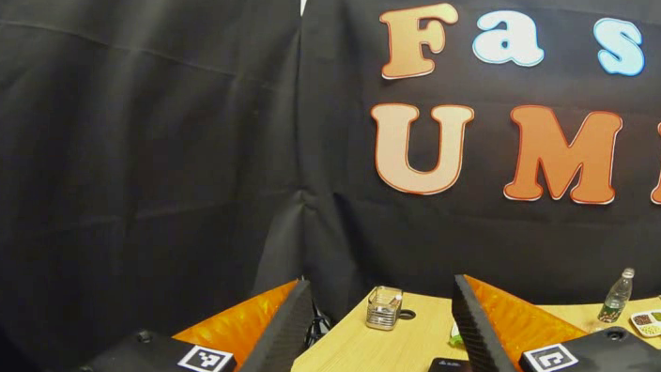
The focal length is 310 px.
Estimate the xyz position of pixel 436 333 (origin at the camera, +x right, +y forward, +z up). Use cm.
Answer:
(24.3, 64.2, -43.0)

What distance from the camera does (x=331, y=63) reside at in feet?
3.174

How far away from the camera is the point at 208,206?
0.726m

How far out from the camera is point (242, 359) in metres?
0.085

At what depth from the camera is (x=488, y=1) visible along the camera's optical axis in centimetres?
67.6

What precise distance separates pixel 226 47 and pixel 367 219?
730 millimetres

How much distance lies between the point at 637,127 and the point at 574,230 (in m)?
0.397

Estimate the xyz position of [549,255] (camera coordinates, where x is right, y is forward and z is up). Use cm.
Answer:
(61.0, 67.6, -25.5)

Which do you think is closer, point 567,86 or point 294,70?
point 567,86

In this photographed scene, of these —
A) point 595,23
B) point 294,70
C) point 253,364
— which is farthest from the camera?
point 294,70

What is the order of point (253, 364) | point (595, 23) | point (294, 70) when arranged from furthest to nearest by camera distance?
point (294, 70) → point (595, 23) → point (253, 364)

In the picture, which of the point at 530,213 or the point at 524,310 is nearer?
the point at 524,310

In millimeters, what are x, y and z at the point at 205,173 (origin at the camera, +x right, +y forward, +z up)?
(-314, 706, 27)

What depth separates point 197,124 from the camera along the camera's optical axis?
2.176 feet

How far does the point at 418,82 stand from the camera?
832mm

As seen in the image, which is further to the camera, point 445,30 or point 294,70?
point 294,70

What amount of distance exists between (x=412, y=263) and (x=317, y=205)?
40.0 centimetres

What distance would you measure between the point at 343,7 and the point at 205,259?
1.043m

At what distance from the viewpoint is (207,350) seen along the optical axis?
0.262 ft

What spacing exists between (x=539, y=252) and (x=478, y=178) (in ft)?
1.037

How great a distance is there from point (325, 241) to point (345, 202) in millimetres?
193

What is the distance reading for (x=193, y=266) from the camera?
2.226 ft

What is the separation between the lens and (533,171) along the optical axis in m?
0.678
